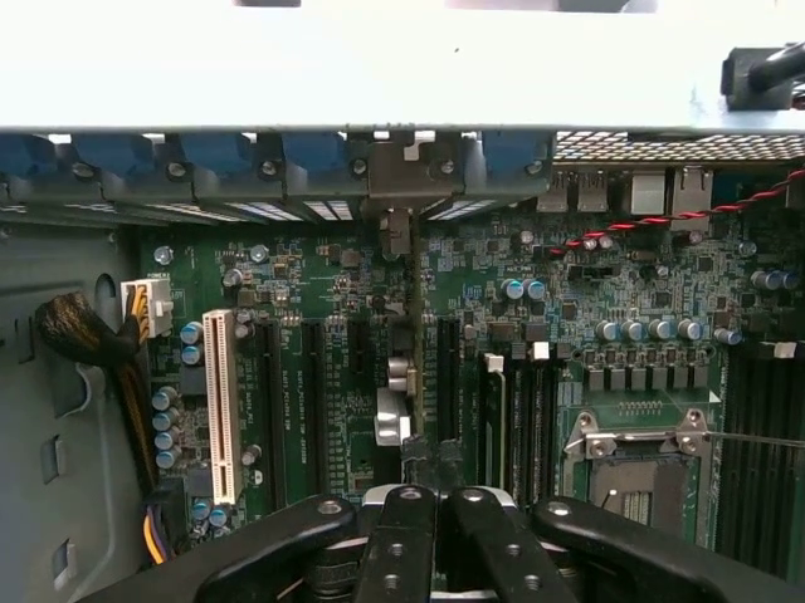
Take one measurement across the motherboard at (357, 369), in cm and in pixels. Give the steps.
True size ≈ 27.5 cm
Endpoints: (149, 367), (729, 375)
Size in pixels = √((729 - 149)² + (375 - 367)²) = 580 px
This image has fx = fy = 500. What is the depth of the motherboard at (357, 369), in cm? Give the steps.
Depth = focal length · true size / size in pixels = 500 · 27.5 / 580 = 23.7 cm
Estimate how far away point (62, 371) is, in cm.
17.1
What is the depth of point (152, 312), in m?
0.20
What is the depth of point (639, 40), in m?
0.07
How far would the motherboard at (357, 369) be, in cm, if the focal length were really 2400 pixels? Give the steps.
Depth = focal length · true size / size in pixels = 2400 · 27.5 / 580 = 113.8 cm
